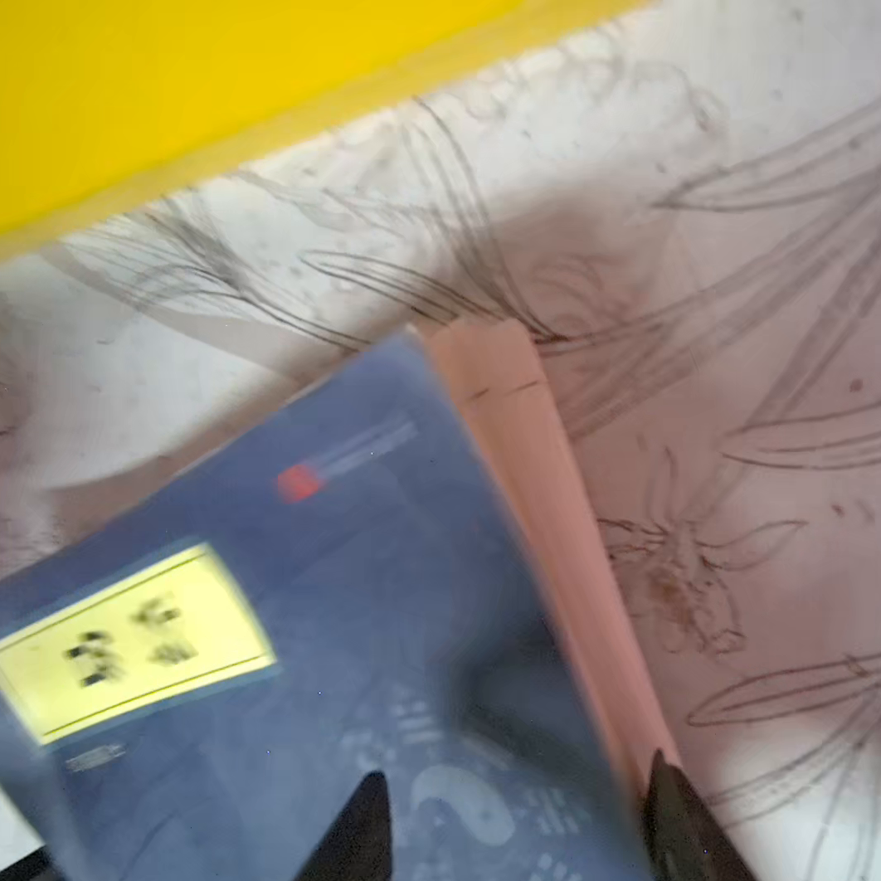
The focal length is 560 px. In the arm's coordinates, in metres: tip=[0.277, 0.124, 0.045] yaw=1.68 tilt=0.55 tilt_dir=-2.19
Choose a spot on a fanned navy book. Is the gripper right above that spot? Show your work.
Fanned navy book: at (294, 630)
Spot straight below the gripper: (575, 705)
Error right in the image ≈ -0.055 m
Error up in the image ≈ 0.017 m
Image right, in the arm's axes = (cos(yaw), sin(yaw)) = (cos(1.68), sin(1.68)) = (-0.109, 0.994)
Image up, in the arm's axes = (-sin(yaw), cos(yaw)) = (-0.994, -0.109)
Move = error right × image right + error up × image up = -0.055 × (-0.109, 0.994) + 0.017 × (-0.994, -0.109) = (-0.011, -0.057) m
Target = tip + move = (0.277, 0.124) + (-0.011, -0.057) = (0.266, 0.067) m
Distance to move = √((-0.011)² + (-0.057)²) = 0.058 m
Lined up (within 0.02 m)? 0.058 ≥ 0.02, so no
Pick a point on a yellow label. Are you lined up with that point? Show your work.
Yellow label: at (167, 634)
Spot straight below the gripper: (575, 705)
Error right in the image ≈ -0.091 m
Error up in the image ≈ 0.013 m
Image right, in the arm's axes = (cos(yaw), sin(yaw)) = (cos(1.68), sin(1.68)) = (-0.109, 0.994)
Image up, in the arm's axes = (-sin(yaw), cos(yaw)) = (-0.994, -0.109)
Move = error right × image right + error up × image up = -0.091 × (-0.109, 0.994) + 0.013 × (-0.994, -0.109) = (-0.003, -0.092) m
Target = tip + move = (0.277, 0.124) + (-0.003, -0.092) = (0.274, 0.032) m
Distance to move = √((-0.003)² + (-0.092)²) = 0.092 m
Lined up (within 0.02 m)? 0.092 ≥ 0.02, so no
